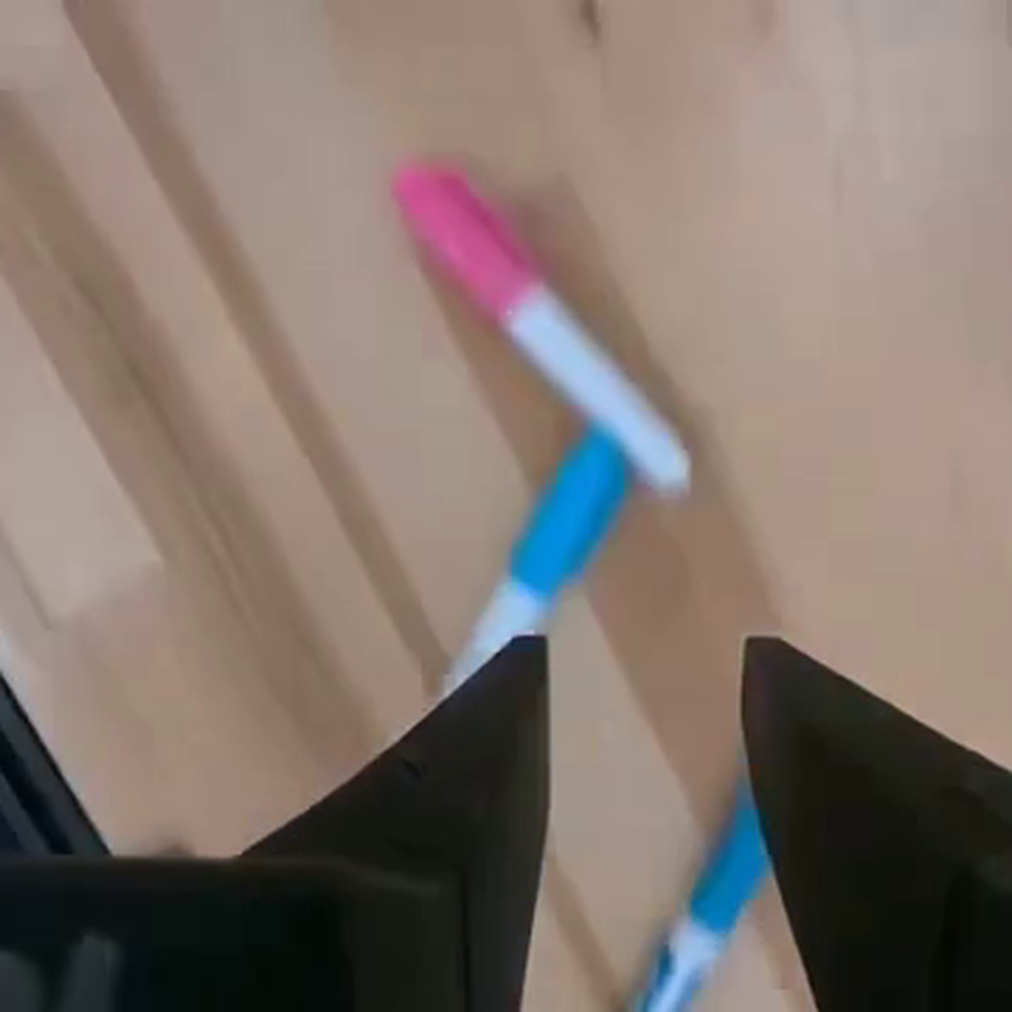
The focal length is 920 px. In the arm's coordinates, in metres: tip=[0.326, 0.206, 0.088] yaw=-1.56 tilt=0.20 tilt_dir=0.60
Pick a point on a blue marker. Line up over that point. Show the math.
Blue marker: pixel (591, 487)
Going straight down, the gripper lands at: (659, 509)
Offset right in the image ≈ -0.015 m
Offset up in the image ≈ 0.006 m
Image right, in the arm's axes = (cos(yaw), sin(yaw)) = (cos(-1.56), sin(-1.56)) = (0.011, -1.000)
Image up, in the arm's axes = (-sin(yaw), cos(yaw)) = (1.000, 0.011)
Move = offset right * image right + offset up * image up = -0.015 * (0.011, -1.000) + 0.006 * (1.000, 0.011) = (0.006, 0.015) m
New position = tip + move = (0.326, 0.206) + (0.006, 0.015) = (0.332, 0.221) m
Distance to move = sqrt(0.006^2 + 0.015^2) = 0.016 m
Already lined up (within 0.02 m)? 0.016 < 0.02, so yes
